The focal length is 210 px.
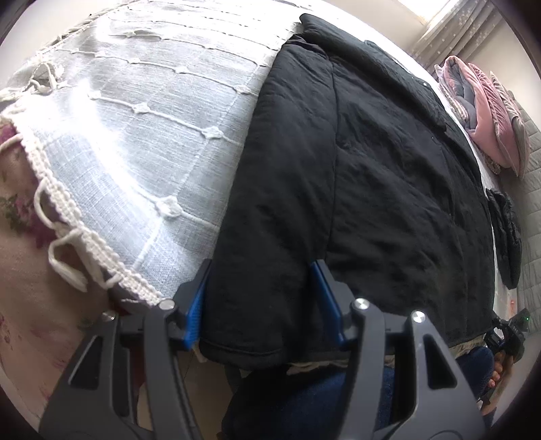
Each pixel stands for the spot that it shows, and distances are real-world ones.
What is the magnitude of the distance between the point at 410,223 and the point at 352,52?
0.958ft

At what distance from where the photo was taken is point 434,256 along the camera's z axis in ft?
0.565

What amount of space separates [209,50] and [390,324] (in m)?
0.308

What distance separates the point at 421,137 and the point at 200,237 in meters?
0.359

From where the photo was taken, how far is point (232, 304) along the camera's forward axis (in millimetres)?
91

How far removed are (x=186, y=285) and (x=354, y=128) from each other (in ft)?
0.697

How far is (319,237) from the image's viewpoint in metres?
0.128

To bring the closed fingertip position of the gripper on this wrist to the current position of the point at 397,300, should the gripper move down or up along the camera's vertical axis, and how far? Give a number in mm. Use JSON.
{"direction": "down", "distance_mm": 36}

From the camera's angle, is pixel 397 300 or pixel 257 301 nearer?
pixel 257 301

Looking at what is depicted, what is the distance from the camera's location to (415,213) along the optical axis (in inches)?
7.21

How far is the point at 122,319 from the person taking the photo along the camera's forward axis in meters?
0.066

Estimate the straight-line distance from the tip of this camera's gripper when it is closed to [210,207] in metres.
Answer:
0.052

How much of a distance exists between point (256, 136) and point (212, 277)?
9.5 cm

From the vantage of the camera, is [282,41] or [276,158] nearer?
[276,158]

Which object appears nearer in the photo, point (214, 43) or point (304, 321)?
point (304, 321)

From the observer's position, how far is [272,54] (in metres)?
0.227

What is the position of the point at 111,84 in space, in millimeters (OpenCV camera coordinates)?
(-157, -139, 142)

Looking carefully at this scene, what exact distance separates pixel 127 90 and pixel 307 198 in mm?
195

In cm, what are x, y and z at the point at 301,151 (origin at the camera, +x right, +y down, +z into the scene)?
(2.8, -4.6, 14.1)

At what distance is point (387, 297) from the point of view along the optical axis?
14.0cm

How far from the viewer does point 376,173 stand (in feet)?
0.600

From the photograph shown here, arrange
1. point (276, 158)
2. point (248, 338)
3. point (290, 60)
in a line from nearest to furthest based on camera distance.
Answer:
point (248, 338)
point (276, 158)
point (290, 60)

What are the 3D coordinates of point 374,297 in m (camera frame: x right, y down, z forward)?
(0.087, 0.062, 0.136)

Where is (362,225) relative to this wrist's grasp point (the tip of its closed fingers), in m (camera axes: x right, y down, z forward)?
(0.081, -0.028, 0.025)

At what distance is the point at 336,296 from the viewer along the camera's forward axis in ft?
0.267

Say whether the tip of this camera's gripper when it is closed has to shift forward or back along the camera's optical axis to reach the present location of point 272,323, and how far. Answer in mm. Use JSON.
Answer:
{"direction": "back", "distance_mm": 37}

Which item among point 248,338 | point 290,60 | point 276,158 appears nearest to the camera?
point 248,338
